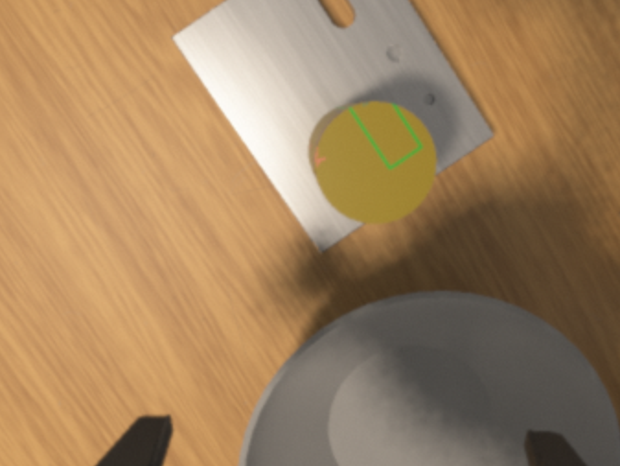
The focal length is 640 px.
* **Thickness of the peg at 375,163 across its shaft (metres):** 0.04m
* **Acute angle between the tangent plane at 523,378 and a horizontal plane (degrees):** 48°
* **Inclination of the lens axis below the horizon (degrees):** 79°
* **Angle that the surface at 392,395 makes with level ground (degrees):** 0°
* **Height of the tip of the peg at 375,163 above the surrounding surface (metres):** 0.06m
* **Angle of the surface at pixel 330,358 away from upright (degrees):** 41°
